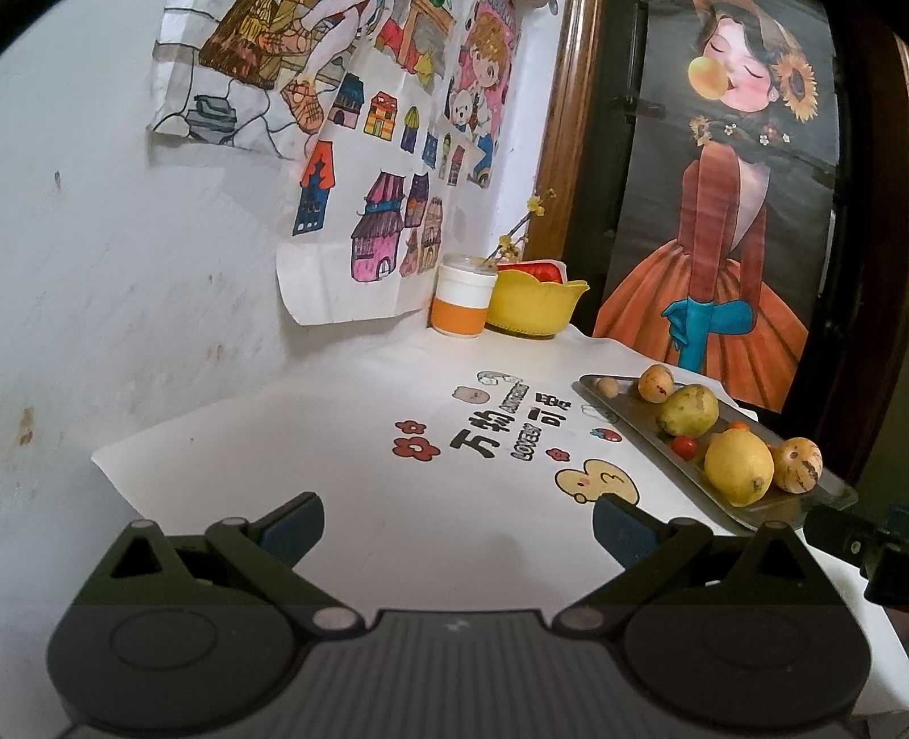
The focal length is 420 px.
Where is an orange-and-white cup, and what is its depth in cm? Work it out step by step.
Position in the image: (462, 304)
Edges: (434, 290), (490, 301)
Apparent size = √((490 - 434)² + (301 - 290)²) = 57 px
True size ≈ 8.0 cm
Distance from the camera = focal length × true size / apparent size = 420 × 8.0 / 57 = 58.9 cm
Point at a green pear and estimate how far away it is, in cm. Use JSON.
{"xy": [688, 410], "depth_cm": 35.5}
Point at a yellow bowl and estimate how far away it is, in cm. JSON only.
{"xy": [537, 304], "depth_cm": 61.5}
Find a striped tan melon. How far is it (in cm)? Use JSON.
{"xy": [799, 465], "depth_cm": 26.3}
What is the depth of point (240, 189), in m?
0.227
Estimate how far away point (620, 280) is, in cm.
94.8
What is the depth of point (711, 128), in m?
0.751
